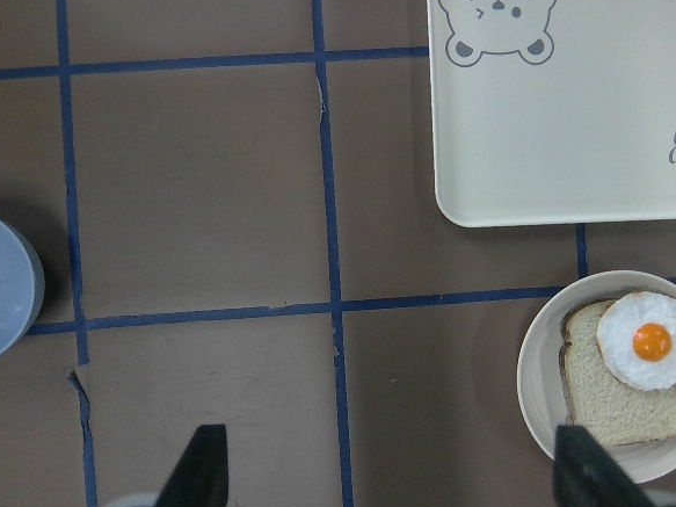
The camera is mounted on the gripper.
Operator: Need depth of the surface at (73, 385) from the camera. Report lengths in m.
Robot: 0.510 metres.
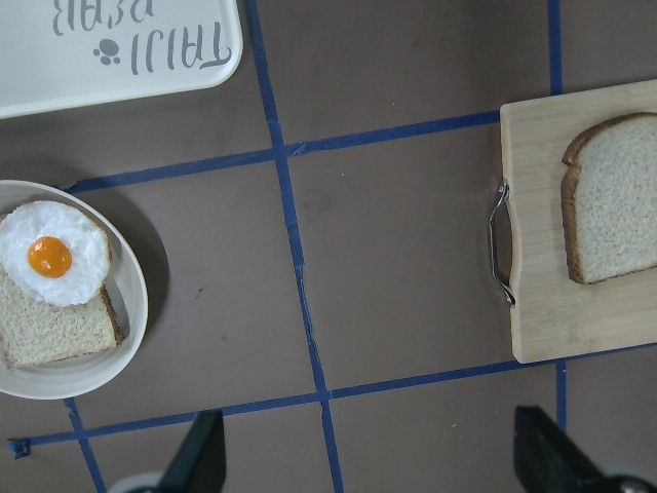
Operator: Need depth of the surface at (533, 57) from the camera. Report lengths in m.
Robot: 0.390 metres.
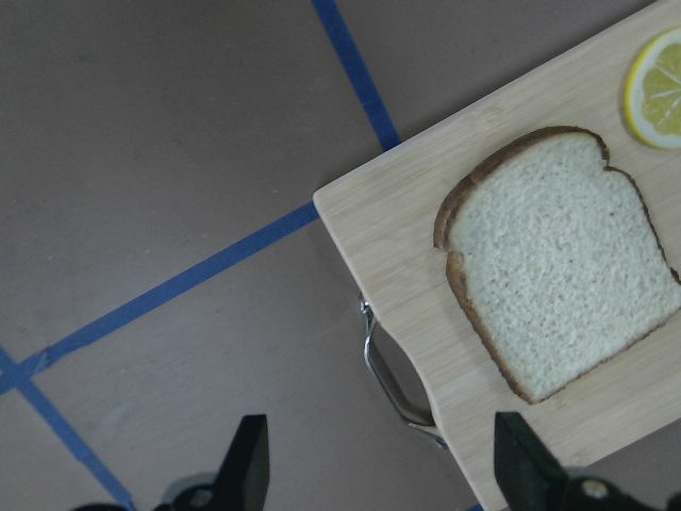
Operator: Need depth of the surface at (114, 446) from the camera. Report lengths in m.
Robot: 0.288 metres.
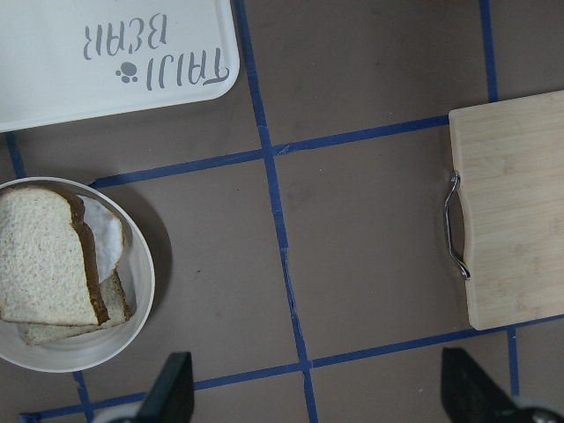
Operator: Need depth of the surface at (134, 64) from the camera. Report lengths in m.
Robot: 0.393 metres.
